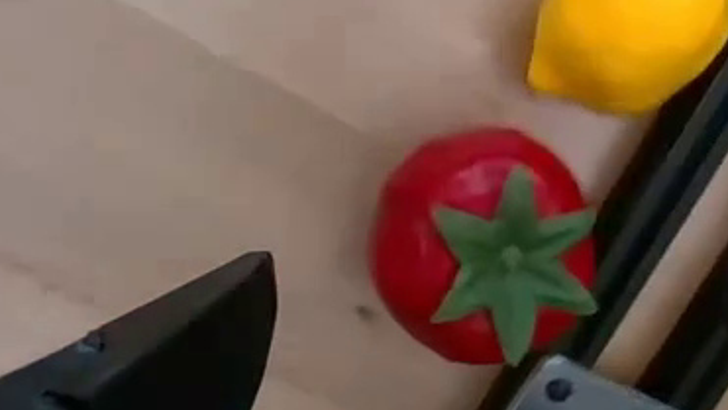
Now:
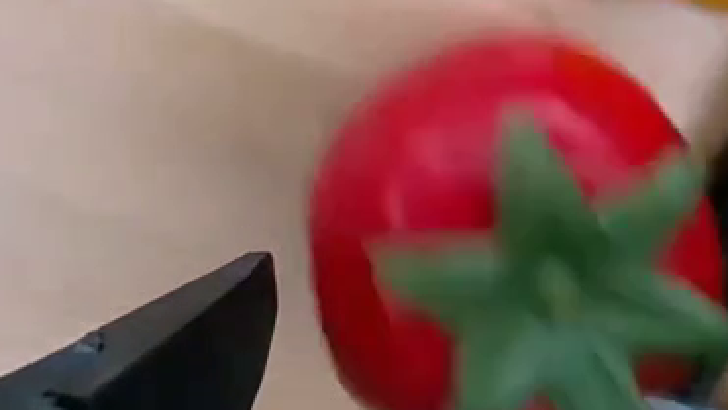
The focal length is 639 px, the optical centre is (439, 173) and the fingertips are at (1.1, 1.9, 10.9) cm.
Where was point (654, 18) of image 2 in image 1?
[561, 113]
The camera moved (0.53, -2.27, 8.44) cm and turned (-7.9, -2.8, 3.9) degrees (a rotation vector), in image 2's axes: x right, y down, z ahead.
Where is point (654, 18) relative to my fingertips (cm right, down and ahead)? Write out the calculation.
In image 1: (561, 113)
Lens distortion: small
With the camera's turn undone = (561, 113) rotated by (7.9, 2.8, -3.9) degrees = (589, 12)
Shift in x = 589 - 654 = -65 px
Pixels from centre = 589 - 439 = 150 px
Depth = (focal length × move right - pixels from centre × move ahead) / shift = (639 × 0.53 - 150 × 8.44) / (-65) = (338.67 - 1266) / (-65) = -927.33 / (-65) = 14.3 cm
Right of the camera = (x - centre x) × depth / focal length = (654 - 439) × 14.3 / 639 = 4.8 cm
Down from the camera = (y - centre y) × depth / focal length = (18 - 173) × 14.3 / 639 = -3.5 cm
Offset = (right, down, depth) - fingertips = (4.8, -3.5, 14.3) - (1.1, 1.9, 10.9) = (3.7, -5.4, 3.4) cm
If I closed now, would that point be between the fingertips? no
